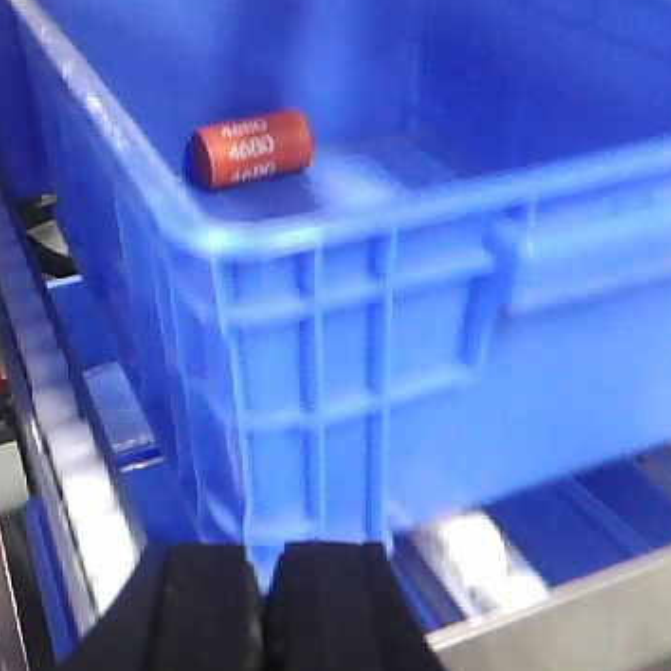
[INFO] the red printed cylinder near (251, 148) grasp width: 1.7 inches.
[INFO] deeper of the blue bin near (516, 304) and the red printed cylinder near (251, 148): The red printed cylinder.
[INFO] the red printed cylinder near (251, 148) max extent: 3.6 inches.
